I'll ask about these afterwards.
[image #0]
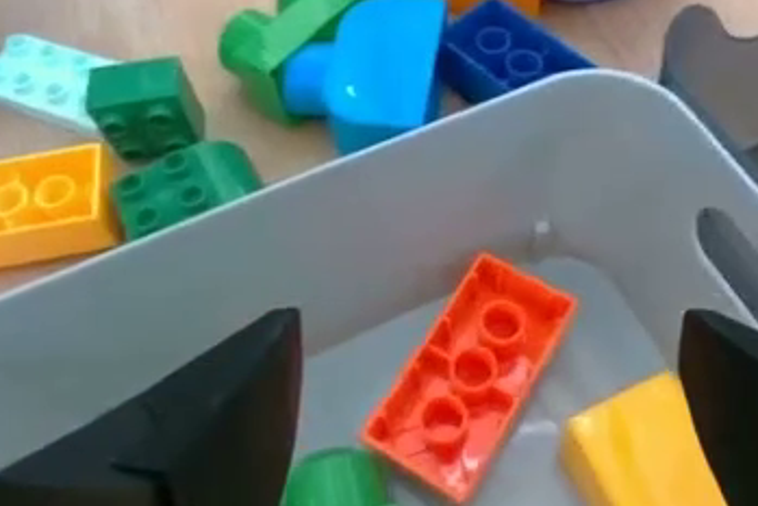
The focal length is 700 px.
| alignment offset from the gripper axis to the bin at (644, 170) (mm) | right 45, then up 3 |
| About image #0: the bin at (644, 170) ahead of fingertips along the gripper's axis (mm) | 80 |
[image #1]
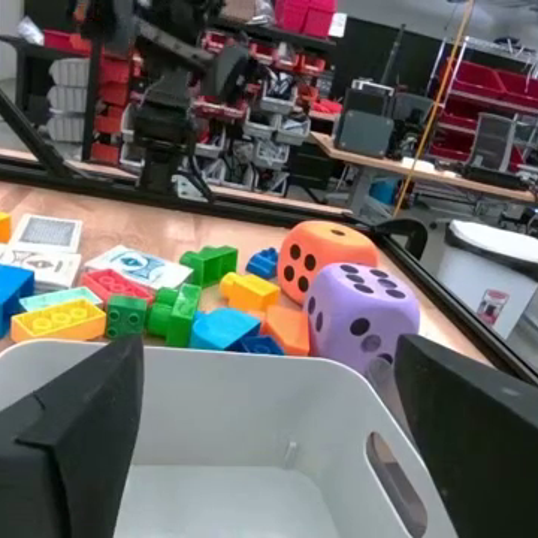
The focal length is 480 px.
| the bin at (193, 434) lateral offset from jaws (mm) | left 30 |
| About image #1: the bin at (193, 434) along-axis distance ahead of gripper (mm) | 134 |
